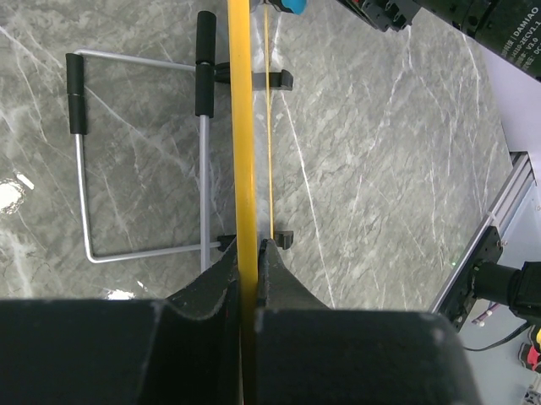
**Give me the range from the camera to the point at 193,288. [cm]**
It's 8.9 cm away.

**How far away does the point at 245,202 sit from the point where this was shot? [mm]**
About 94 mm from the camera.

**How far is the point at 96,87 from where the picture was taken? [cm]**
Depth: 23.8 cm.

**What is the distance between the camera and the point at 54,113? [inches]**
I'd estimate 8.9 in.

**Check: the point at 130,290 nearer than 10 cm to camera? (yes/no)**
No.

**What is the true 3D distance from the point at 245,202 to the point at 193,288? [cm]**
~2.7 cm

